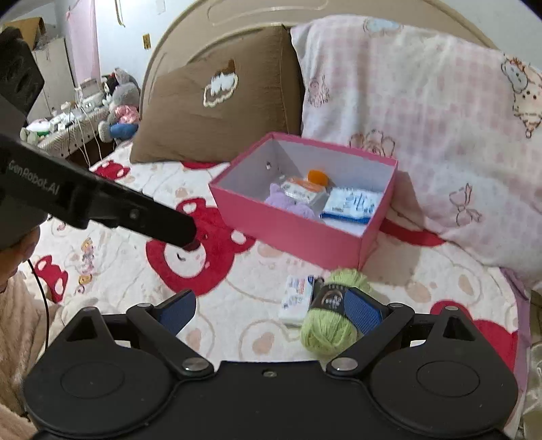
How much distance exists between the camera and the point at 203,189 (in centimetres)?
61.2

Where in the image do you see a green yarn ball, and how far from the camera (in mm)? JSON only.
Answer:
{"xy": [334, 318], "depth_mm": 275}

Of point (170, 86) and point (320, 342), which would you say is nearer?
point (320, 342)

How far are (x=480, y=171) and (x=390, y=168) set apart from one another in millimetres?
173

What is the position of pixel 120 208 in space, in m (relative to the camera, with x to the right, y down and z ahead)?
(-0.069, -0.012, 0.102)

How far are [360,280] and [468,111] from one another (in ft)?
1.095

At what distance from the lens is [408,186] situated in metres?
0.412

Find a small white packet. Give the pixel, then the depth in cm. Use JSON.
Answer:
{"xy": [296, 298], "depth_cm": 35.9}

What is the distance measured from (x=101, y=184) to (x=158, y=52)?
1.068 meters

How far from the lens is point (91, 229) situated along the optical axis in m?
0.570

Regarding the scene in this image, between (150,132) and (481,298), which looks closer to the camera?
(481,298)

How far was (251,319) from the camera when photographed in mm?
365

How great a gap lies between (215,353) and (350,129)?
46.1cm

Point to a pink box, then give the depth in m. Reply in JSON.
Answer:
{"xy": [291, 226], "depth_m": 0.374}

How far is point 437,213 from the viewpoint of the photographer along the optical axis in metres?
0.380

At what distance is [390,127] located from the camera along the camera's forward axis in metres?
0.400

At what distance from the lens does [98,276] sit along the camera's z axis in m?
0.449

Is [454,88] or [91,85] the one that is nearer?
[454,88]

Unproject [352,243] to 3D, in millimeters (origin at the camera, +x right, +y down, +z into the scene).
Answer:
(108, 12, 318)

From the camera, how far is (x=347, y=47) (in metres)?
0.362
